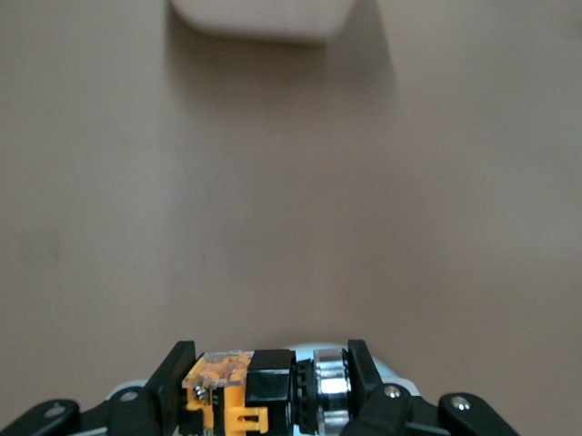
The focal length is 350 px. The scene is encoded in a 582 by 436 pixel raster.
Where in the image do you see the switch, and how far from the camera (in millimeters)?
[238,390], 126 millimeters

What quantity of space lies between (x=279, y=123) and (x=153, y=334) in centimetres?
22.4

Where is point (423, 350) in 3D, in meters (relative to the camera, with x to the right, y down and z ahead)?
(0.110, 0.110, 0.299)

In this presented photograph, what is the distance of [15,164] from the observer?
0.937ft

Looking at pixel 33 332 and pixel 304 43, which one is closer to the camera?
pixel 33 332

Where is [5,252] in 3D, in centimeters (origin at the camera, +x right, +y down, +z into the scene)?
(-21.5, 2.3, 26.1)

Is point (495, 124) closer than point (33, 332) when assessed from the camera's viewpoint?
No

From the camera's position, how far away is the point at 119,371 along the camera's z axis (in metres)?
0.248

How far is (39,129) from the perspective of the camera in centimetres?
30.1

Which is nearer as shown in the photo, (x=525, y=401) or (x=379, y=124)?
(x=525, y=401)

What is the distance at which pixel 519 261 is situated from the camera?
1.157 feet

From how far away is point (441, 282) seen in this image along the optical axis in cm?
32.6

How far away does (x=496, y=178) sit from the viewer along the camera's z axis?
387 mm

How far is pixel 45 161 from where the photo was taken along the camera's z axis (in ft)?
0.958

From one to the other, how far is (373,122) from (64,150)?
0.297 meters

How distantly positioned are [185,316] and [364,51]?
354mm

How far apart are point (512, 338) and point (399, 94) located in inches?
10.98

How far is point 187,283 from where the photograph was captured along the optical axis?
11.01 inches
